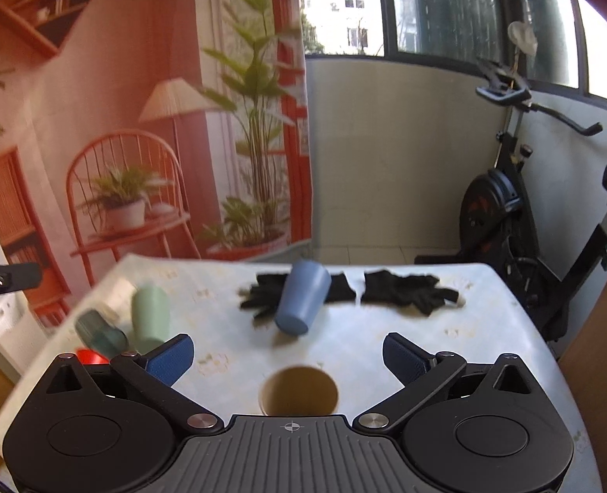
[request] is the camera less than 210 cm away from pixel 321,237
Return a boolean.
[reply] true
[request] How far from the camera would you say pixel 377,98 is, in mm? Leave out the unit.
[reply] 1172
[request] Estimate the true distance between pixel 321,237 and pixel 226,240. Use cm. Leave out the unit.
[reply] 59.0
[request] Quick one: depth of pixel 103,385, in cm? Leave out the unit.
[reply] 6.9
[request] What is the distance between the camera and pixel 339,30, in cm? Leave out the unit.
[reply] 113.0
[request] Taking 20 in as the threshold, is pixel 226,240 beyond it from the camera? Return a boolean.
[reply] true
